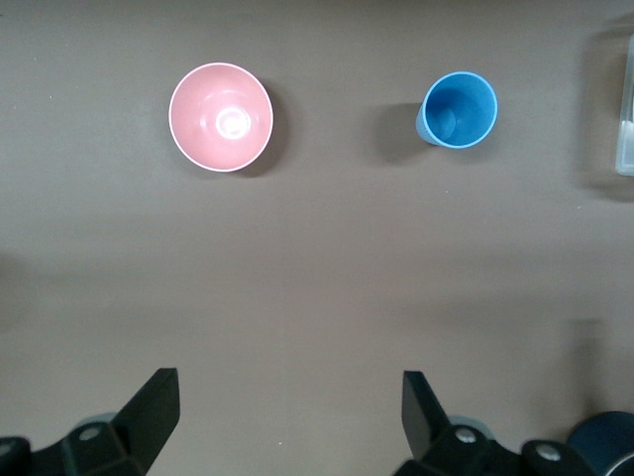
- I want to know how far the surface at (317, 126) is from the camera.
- 0.537 m
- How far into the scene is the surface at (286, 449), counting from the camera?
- 0.621 m
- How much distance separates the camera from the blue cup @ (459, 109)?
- 0.504 m
